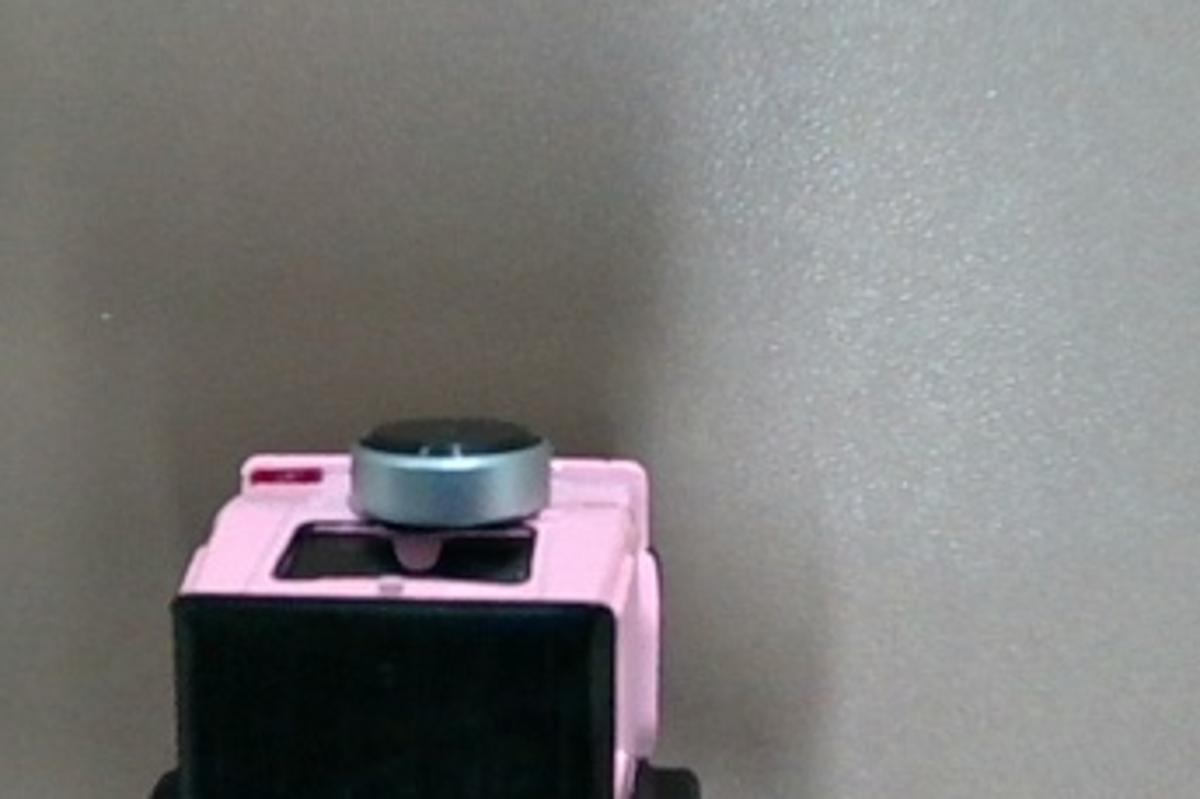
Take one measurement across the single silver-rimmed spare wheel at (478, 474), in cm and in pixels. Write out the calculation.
Actual size ~ 1.9 cm
Endpoints: (354, 474), (549, 474)
Size in the image = 549 - 354 = 195 px
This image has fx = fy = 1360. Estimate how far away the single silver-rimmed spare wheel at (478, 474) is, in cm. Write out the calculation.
Depth = focal length * actual size / size in the image = 1360 * 1.9 / 195 = 13.3 cm
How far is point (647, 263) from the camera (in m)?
0.169
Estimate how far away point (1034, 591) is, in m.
0.170
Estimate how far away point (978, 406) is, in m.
0.169
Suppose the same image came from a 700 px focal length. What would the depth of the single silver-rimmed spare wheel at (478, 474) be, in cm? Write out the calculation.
Depth = focal length * actual size / size in the image = 700 * 1.9 / 195 = 6.8 cm
